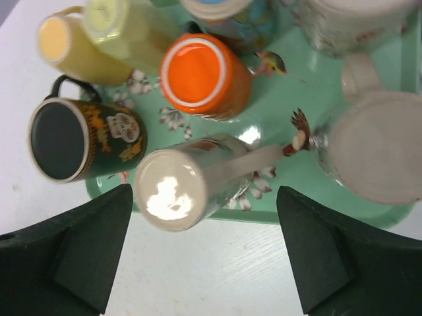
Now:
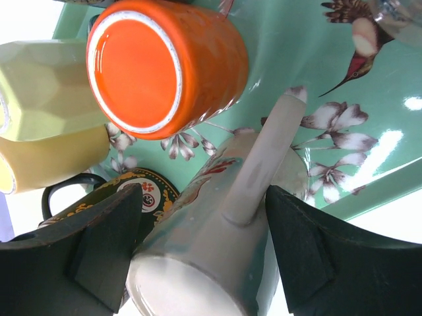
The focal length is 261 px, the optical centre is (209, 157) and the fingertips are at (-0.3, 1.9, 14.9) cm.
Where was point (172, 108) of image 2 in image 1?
[200, 102]
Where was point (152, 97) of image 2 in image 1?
[194, 89]
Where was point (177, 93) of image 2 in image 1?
[208, 98]
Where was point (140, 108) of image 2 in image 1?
[183, 89]
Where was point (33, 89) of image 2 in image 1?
[133, 30]
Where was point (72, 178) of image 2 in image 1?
[82, 82]
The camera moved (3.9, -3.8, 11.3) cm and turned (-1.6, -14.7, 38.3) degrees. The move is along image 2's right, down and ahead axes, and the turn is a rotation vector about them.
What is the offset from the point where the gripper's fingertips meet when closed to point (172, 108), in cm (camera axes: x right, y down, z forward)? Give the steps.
In image 1: (200, 102)
Lens distortion: small
Corrected for the turn = (200, 102) rotated by (1.6, 14.7, -38.3) degrees = (228, 90)
Parallax in x = 228 - 172 = 56 px
Pixels from centre = 228 - 209 = 19 px
Depth = (focal length * move right - pixels from centre * move ahead) / parallax = (261 * 3.9 - 19 * 11.3) / 56 = (1017.9 - 214.7) / 56 = 803.2 / 56 = 14.3 cm
Right of the camera = (x - centre x) * depth / focal length = (172 - 209) * 14.3 / 261 = -2.0 cm
Down from the camera = (y - centre y) * depth / focal length = (108 - 157) * 14.3 / 261 = -2.7 cm
Offset = (right, down, depth) - fingertips = (-2.0, -2.7, 14.3) - (-0.3, 1.9, 14.9) = (-1.7, -4.6, -0.6) cm
Is that point where the fingertips would close? no
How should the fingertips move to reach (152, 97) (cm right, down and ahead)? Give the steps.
In image 1: (194, 89)
Lens distortion: small
Corrected for the turn = (194, 89) rotated by (1.6, 14.7, -38.3) degrees = (215, 84)
Parallax in x = 215 - 152 = 63 px
Pixels from centre = 215 - 209 = 6 px
Depth = (focal length * move right - pixels from centre * move ahead) / parallax = (261 * 3.9 - 6 * 11.3) / 63 = (1017.9 - 67.8) / 63 = 950.1 / 63 = 15.1 cm
Right of the camera = (x - centre x) * depth / focal length = (152 - 209) * 15.1 / 261 = -3.3 cm
Down from the camera = (y - centre y) * depth / focal length = (97 - 157) * 15.1 / 261 = -3.5 cm
Offset = (right, down, depth) - fingertips = (-3.3, -3.5, 15.1) - (-0.3, 1.9, 14.9) = (-3.0, -5.4, 0.2) cm
Is that point where the fingertips would close? no
